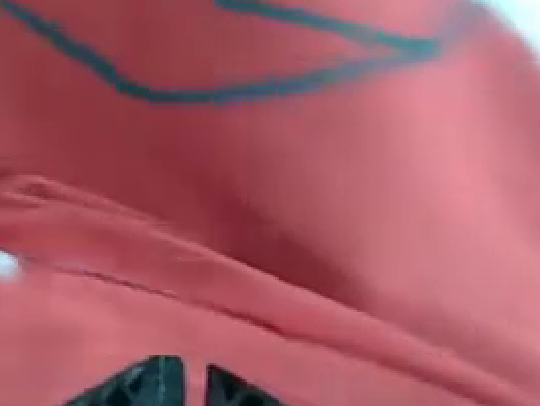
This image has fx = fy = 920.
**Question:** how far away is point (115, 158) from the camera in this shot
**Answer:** 16.4 centimeters

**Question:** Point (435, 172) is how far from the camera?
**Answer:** 16.1 centimeters

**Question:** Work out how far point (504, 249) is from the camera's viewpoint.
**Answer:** 16.4 centimeters

